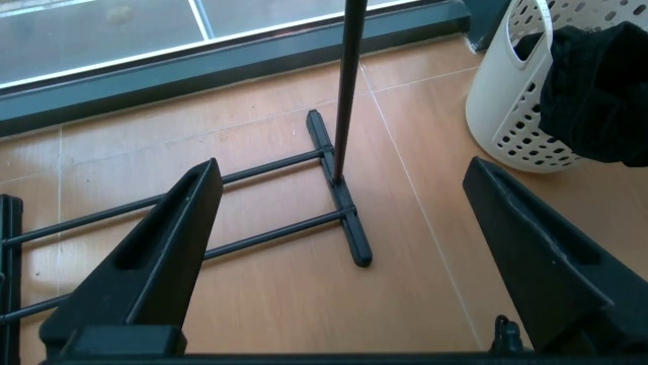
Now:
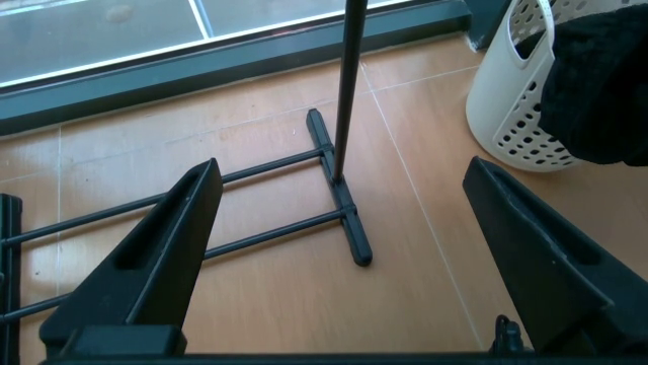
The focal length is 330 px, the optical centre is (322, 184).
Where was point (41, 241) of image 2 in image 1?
[41, 242]
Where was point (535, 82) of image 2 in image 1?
[533, 83]
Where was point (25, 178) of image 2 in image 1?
[26, 179]
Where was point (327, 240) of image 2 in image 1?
[327, 241]
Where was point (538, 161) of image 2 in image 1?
[537, 162]
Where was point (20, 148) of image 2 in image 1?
[21, 149]
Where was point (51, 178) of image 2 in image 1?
[51, 179]
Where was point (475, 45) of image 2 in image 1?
[474, 46]
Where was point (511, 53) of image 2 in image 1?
[510, 54]
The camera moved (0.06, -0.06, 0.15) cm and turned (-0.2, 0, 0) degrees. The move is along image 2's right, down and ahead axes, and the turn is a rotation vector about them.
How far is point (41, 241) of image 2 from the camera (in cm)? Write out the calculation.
In image 1: (41, 242)
Lens distortion: too large to triangulate
Depth ≈ 47.5 cm
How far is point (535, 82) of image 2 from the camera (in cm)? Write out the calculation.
In image 1: (533, 83)
Lens distortion: small
With the camera's turn undone = (533, 83) rotated by (0.2, 0, 0) degrees = (533, 82)
Disparity in x = 533 − 535 = -2 px, too small to triangulate
Depth ≈ 39.3 cm
